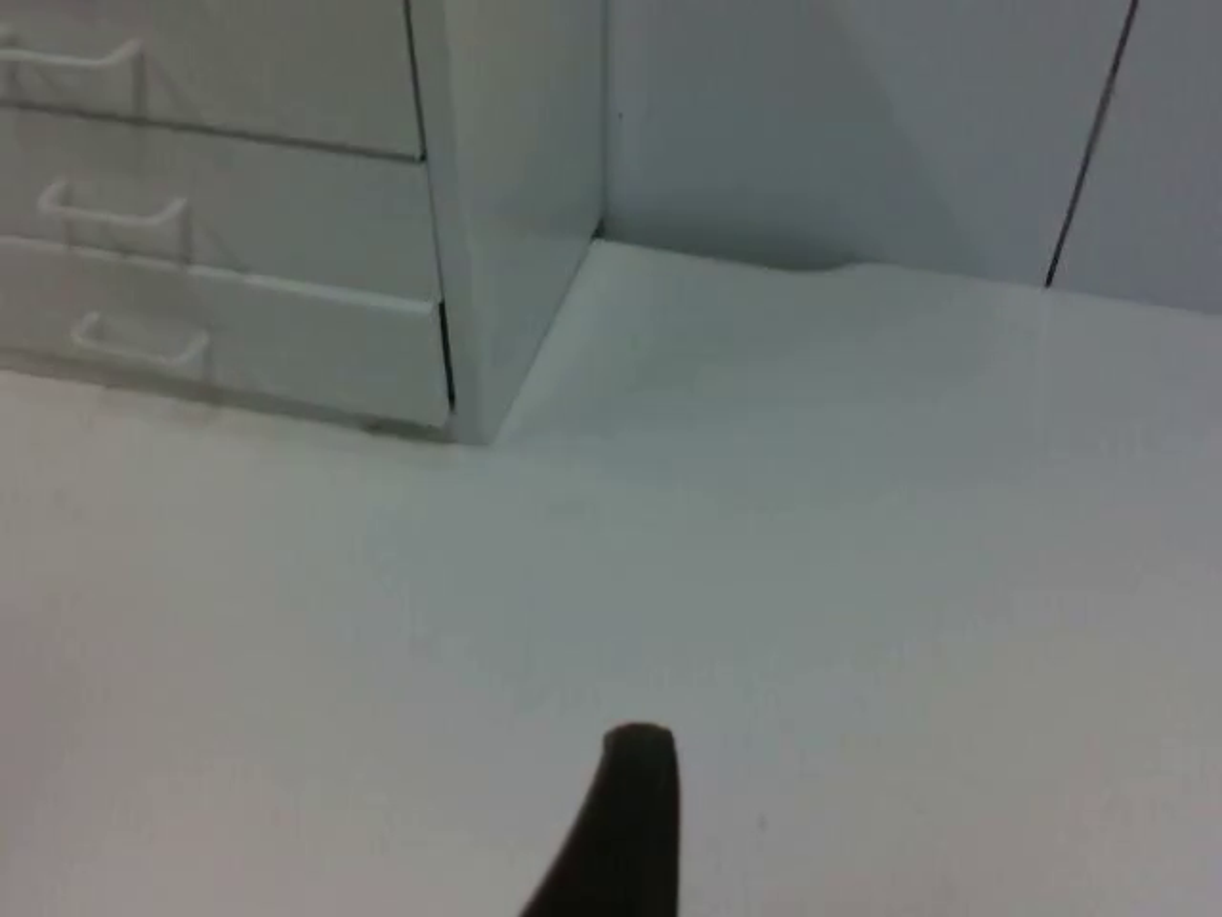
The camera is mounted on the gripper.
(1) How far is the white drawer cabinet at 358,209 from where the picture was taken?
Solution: approximately 0.526 m
